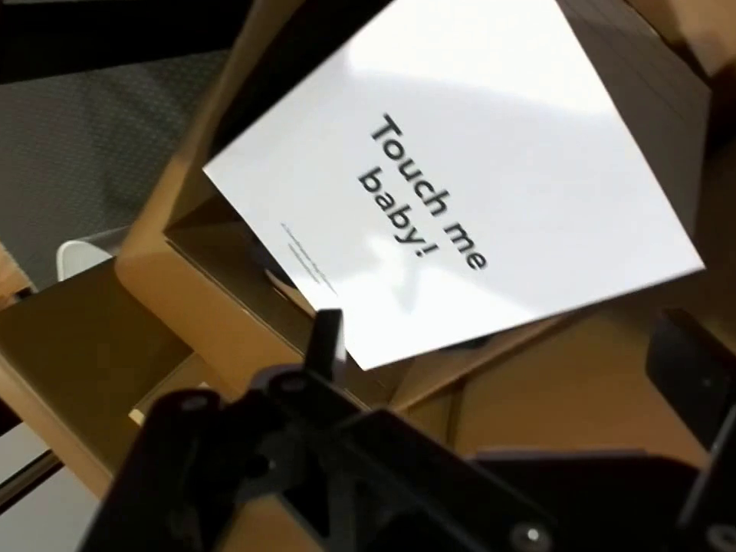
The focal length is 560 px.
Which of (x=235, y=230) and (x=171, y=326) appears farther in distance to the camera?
(x=171, y=326)

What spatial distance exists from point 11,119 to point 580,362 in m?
1.983

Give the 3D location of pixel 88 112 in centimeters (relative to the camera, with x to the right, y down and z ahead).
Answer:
(-79.4, -46.7, 164.7)

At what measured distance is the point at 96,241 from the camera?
4.339ft

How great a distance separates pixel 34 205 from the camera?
1.978 metres

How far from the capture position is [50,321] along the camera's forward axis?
1014mm

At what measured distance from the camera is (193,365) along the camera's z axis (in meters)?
1.104

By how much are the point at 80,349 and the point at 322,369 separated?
1022mm

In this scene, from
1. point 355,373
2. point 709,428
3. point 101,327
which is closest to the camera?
point 709,428

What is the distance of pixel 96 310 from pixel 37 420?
210 millimetres

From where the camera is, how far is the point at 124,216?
176.2cm

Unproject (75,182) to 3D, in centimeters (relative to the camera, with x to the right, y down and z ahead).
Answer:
(-91.4, -29.4, 181.2)

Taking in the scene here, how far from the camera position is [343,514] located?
99mm

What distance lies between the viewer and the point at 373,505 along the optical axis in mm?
100

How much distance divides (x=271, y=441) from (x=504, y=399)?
45.9 centimetres

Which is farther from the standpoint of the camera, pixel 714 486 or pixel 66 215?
pixel 66 215

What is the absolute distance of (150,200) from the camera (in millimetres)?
977

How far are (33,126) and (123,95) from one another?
0.460 meters

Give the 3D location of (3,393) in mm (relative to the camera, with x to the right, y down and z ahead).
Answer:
(-614, 199, 981)

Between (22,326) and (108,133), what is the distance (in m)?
0.839

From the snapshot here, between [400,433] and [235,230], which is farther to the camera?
[235,230]

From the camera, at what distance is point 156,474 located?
9.1cm

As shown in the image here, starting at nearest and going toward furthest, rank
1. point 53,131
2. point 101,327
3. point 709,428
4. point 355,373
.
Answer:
1. point 709,428
2. point 355,373
3. point 101,327
4. point 53,131
